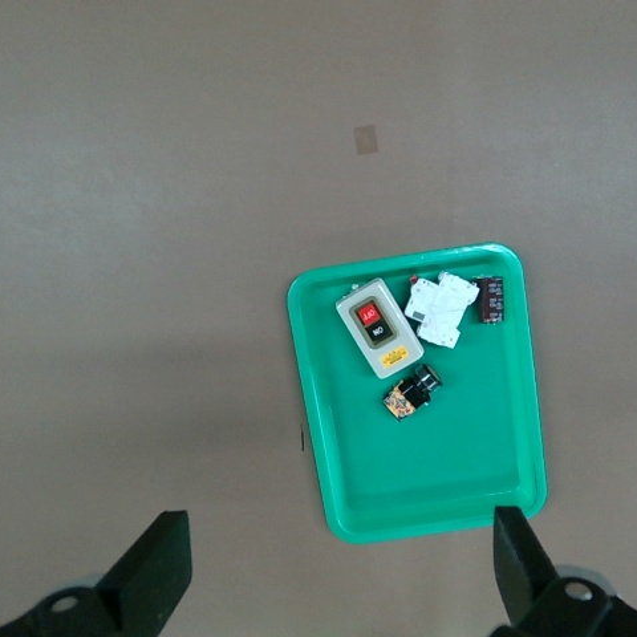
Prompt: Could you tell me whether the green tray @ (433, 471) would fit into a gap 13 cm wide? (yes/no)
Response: No

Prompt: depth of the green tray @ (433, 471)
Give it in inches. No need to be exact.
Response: 25

